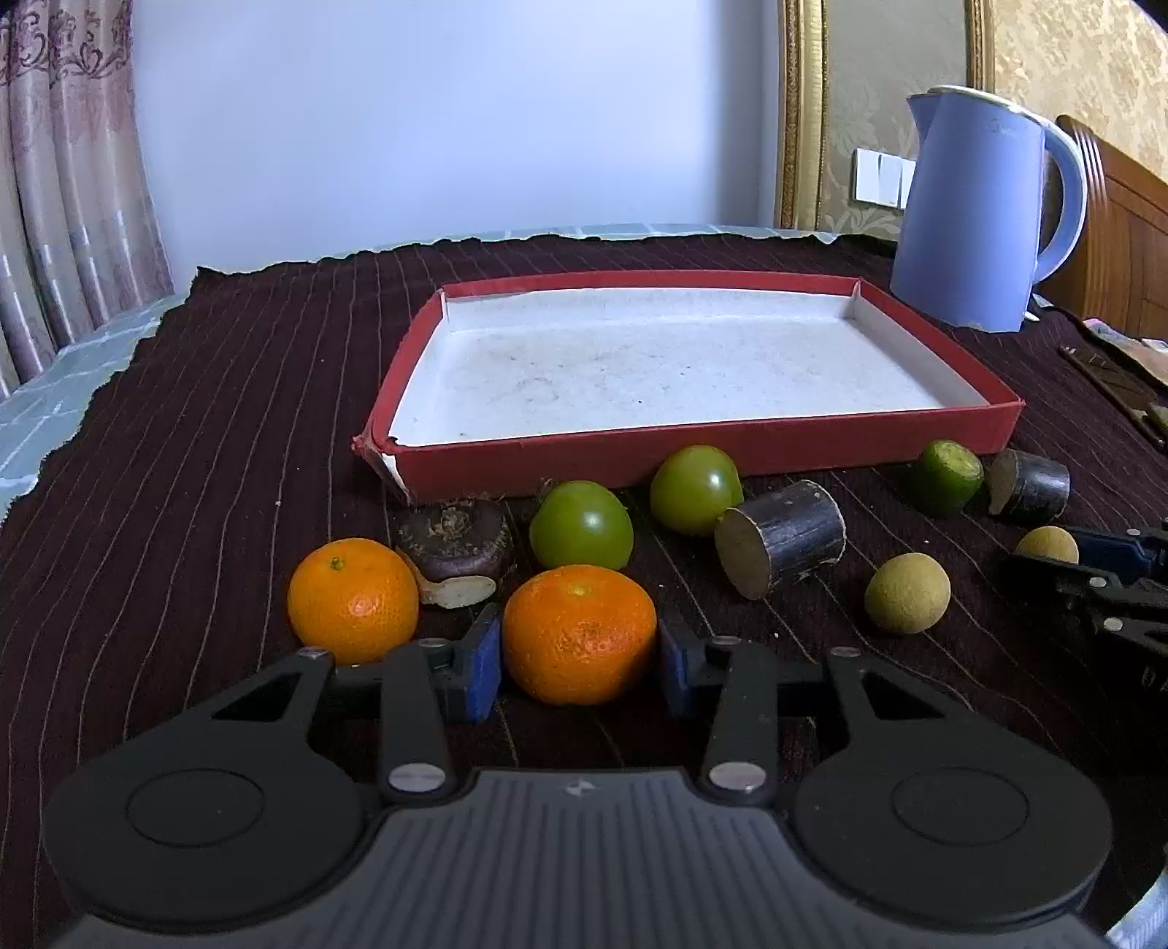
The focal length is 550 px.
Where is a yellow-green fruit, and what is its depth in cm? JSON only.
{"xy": [906, 598], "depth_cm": 15.1}
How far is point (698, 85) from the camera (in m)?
0.71
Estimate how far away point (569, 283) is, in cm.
34.9
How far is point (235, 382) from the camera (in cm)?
32.5
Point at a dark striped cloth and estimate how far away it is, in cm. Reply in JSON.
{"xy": [152, 552], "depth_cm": 19.4}
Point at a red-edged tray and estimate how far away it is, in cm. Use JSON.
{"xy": [517, 383], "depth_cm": 29.7}
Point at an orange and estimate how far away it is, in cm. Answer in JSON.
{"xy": [577, 627], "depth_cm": 12.7}
